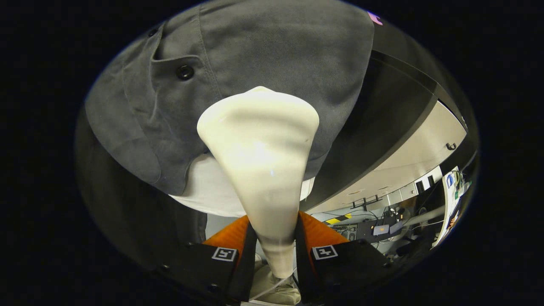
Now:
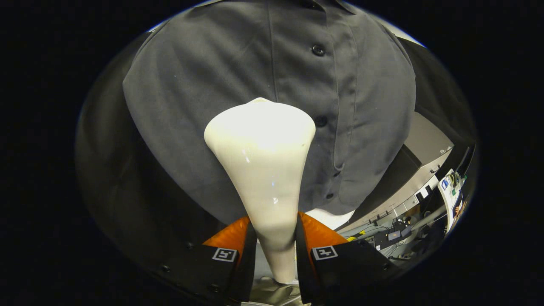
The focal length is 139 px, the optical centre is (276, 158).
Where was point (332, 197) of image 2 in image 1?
hidden
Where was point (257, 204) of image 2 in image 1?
moved
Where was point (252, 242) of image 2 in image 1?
on the gripper
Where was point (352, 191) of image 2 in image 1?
hidden
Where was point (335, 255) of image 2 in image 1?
on the gripper
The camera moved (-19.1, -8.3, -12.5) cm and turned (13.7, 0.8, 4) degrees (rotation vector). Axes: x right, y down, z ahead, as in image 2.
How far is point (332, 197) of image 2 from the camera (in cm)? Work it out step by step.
Match in image 1: hidden, so can't triangulate
Depth ≈ 27.7 cm
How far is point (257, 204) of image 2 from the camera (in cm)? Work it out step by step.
Match in image 1: it moved, so can't triangulate
Depth ≈ 11.3 cm
